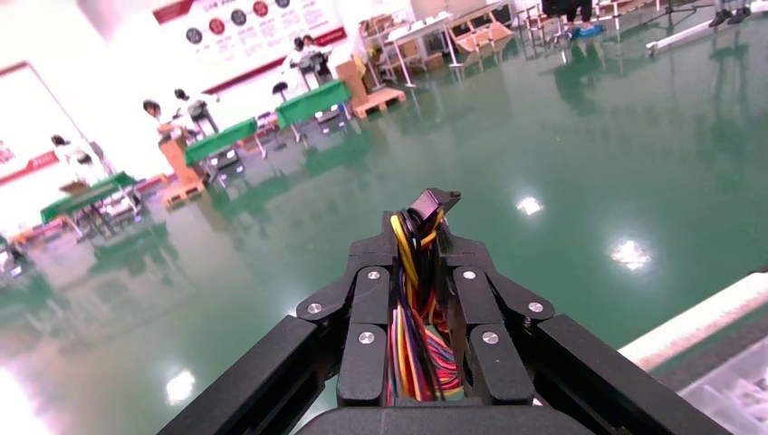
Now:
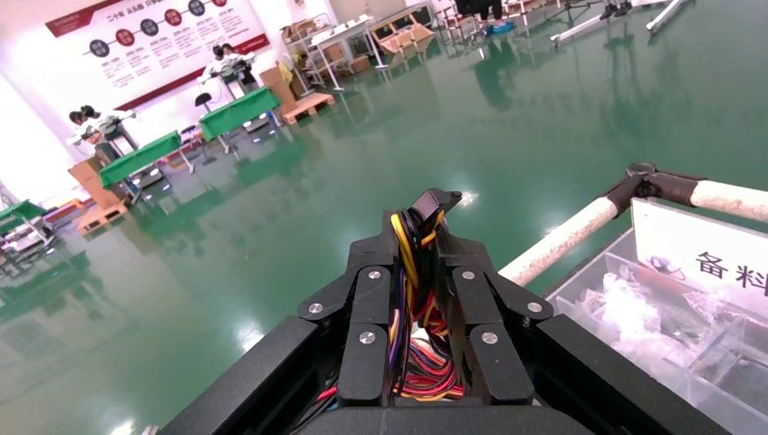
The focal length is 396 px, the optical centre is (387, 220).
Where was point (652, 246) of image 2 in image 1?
out of view
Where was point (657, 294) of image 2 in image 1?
out of view
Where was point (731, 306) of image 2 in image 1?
out of view
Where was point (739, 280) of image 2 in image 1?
out of view
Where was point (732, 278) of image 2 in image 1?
out of view
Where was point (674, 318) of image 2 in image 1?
out of view
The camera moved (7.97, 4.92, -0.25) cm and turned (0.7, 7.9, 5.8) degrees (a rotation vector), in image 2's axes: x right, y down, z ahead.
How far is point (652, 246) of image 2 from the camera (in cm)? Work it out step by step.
Match in image 1: out of view, so can't triangulate
Estimated depth ≈ 38.1 cm
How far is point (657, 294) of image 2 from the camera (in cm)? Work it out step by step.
Match in image 1: out of view, so can't triangulate
Estimated depth ≈ 35.8 cm
